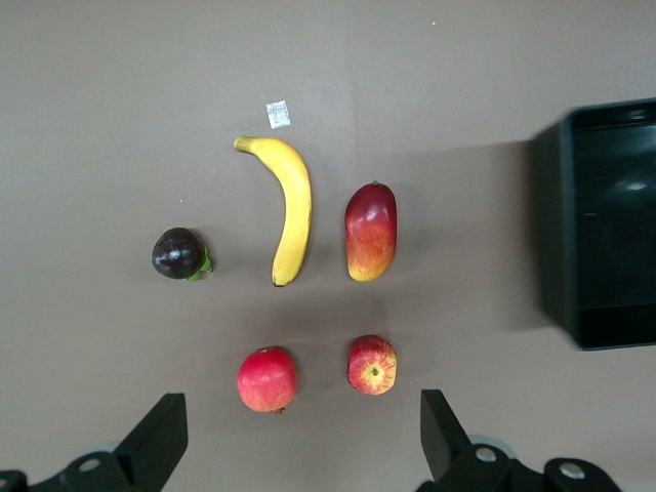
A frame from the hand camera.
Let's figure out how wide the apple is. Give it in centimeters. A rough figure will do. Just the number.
6
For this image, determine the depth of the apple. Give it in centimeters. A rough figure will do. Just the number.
49
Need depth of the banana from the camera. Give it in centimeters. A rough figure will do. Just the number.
48
